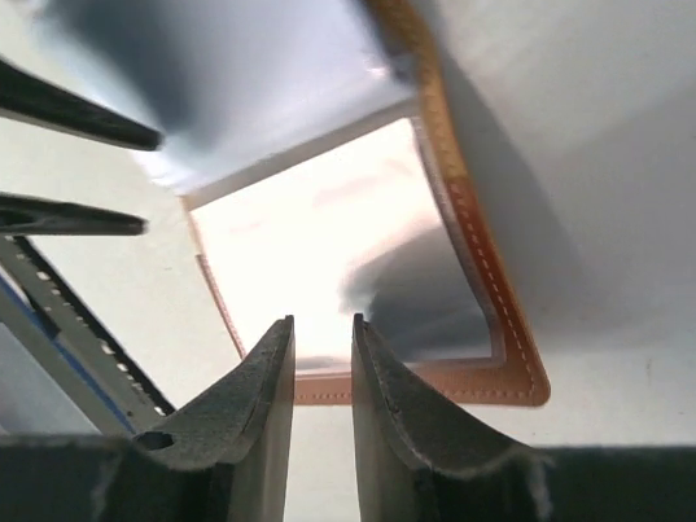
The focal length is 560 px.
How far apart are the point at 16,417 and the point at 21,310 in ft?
0.907

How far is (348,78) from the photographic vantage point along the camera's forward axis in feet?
0.389

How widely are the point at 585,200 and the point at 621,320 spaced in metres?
0.032

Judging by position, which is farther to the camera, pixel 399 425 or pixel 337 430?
pixel 337 430

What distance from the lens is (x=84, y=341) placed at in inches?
12.72

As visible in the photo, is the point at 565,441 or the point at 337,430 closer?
the point at 565,441

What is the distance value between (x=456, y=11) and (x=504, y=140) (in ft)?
0.092

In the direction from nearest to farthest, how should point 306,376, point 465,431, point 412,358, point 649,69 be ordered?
point 465,431 < point 649,69 < point 412,358 < point 306,376

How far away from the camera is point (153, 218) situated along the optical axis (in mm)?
213

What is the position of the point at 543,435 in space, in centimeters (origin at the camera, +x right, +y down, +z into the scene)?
(5.7, 5.1, 16.4)

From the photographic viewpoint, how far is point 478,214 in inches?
4.99

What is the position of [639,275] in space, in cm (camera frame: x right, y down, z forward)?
(6.2, 0.3, 12.0)

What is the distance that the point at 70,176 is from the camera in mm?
229

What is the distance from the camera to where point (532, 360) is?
140 mm

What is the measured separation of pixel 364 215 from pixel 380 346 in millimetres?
38

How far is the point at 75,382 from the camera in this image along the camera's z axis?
0.368m

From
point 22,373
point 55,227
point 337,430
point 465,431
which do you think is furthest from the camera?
point 22,373

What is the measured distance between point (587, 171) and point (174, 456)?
0.308 feet

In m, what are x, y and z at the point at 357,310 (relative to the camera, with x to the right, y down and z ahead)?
(0.002, 0.014, 0.162)

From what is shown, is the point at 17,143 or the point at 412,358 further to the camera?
the point at 17,143

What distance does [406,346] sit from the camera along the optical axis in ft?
0.507

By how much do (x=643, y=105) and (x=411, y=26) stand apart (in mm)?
46

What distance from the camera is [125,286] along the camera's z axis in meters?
0.259
